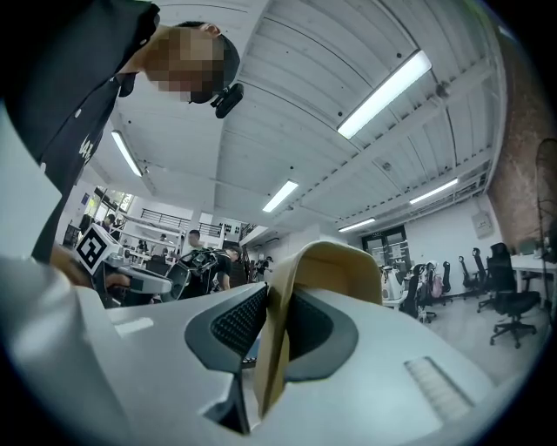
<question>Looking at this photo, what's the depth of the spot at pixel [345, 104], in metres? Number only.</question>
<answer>1.14</answer>
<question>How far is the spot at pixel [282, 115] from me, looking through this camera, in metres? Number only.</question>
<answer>1.39</answer>
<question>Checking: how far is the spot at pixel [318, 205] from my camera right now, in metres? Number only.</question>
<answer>3.45</answer>
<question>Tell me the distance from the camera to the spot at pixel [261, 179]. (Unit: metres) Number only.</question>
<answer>2.63</answer>
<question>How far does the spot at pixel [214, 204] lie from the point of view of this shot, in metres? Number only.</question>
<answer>3.76</answer>
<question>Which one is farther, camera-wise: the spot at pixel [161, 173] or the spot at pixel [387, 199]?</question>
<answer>spot at pixel [387, 199]</answer>
